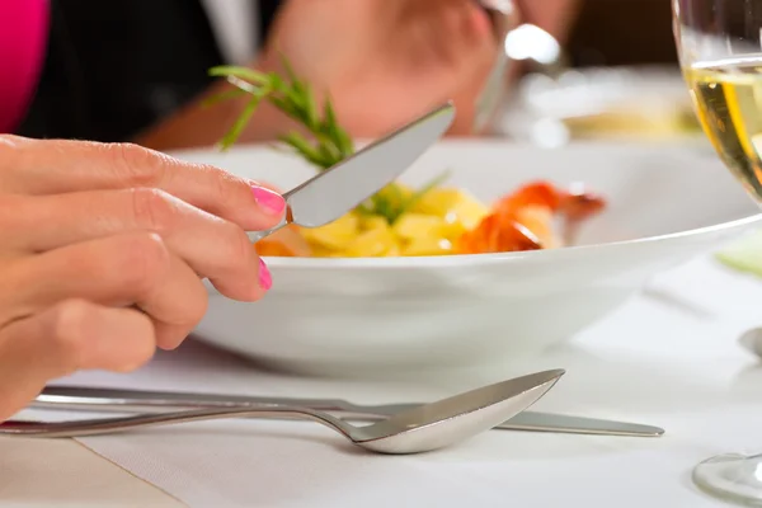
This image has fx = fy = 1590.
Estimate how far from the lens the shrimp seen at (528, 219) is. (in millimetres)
approx. 643 mm

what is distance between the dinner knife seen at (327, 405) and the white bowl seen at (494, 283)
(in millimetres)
approx. 71 mm

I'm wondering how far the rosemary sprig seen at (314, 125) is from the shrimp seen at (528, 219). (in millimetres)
approx. 110 mm

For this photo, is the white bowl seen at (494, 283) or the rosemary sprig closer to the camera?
the white bowl

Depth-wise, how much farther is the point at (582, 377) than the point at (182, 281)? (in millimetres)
approx. 104 mm

